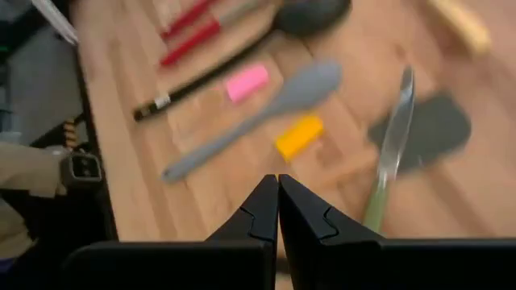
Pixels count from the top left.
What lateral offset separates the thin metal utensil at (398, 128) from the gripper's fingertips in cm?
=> right by 13.5
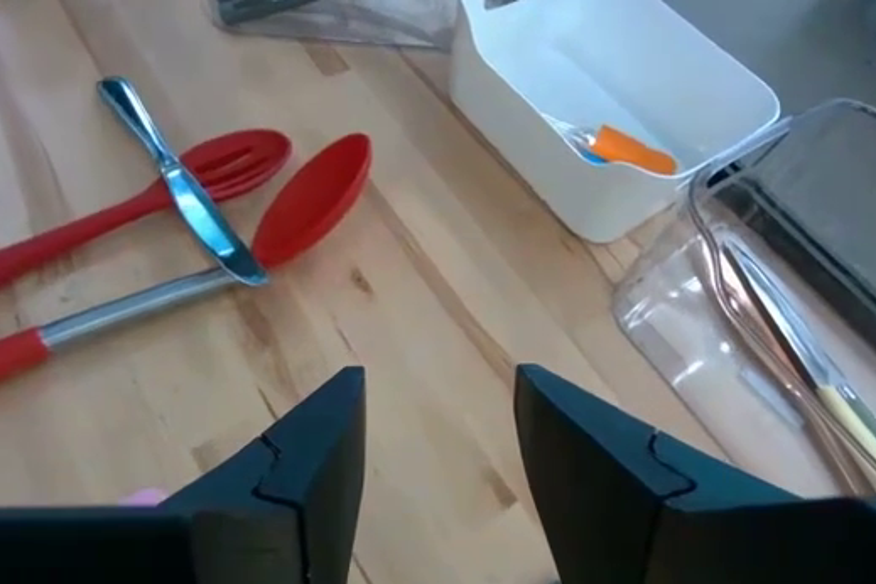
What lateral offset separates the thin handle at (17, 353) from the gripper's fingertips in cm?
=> left by 20.0
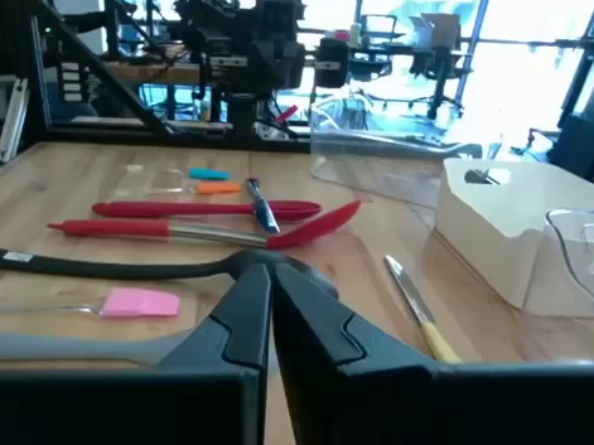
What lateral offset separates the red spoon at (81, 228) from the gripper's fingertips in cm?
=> left by 17.6
